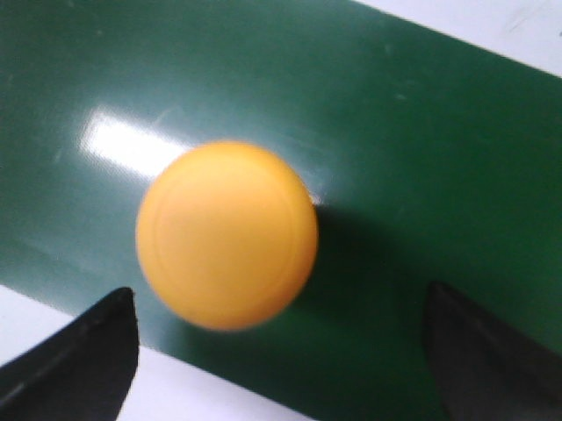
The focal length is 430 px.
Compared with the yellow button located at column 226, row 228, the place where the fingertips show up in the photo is lower.
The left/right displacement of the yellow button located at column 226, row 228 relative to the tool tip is 0.014m to the left.
